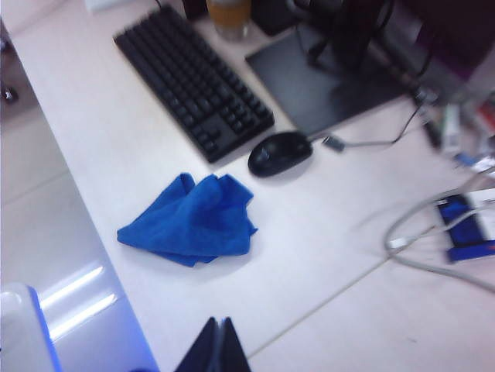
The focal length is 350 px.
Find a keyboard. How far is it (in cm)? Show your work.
Position in the image: (193, 82)
Opposite edges: (163, 104), (220, 59)
Span in the image = √((220 − 163)² + (104 − 59)²) = 73 px
Real span ≈ 13.5 cm
Depth = focal length × real span ÷ span in the image = 350 × 13.5 ÷ 73 = 64.7 cm
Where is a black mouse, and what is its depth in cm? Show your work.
Position in the image: (281, 152)
Opposite edges: (248, 167), (307, 138)
Span in the image = √((307 − 248)² + (167 − 138)²) = 66 px
Real span ≈ 10.9 cm
Depth = focal length × real span ÷ span in the image = 350 × 10.9 ÷ 66 = 57.8 cm
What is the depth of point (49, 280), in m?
1.312
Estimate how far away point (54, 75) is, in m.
0.706
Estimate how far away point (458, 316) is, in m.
0.466
